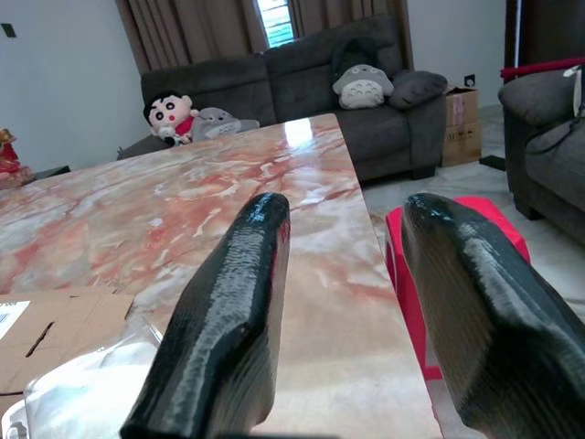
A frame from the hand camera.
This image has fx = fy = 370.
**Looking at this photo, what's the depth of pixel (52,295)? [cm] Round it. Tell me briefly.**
37 cm, roughly.

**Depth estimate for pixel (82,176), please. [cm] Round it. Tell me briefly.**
About 91 cm from the camera.

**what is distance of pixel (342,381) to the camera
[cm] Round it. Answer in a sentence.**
Pixel (342,381) sits about 22 cm away.

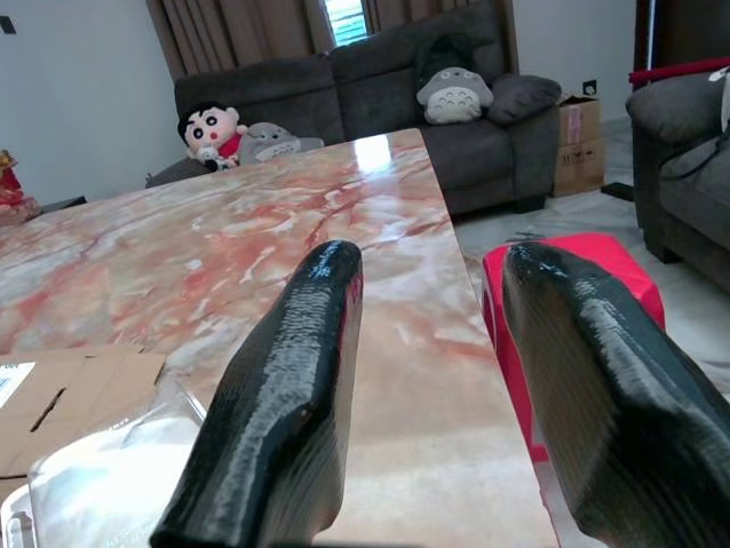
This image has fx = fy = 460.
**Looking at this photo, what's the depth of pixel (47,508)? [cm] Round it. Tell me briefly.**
25 cm, roughly.

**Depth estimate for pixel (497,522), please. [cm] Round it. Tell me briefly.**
About 19 cm from the camera.

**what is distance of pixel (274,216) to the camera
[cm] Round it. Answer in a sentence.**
Pixel (274,216) sits about 60 cm away.

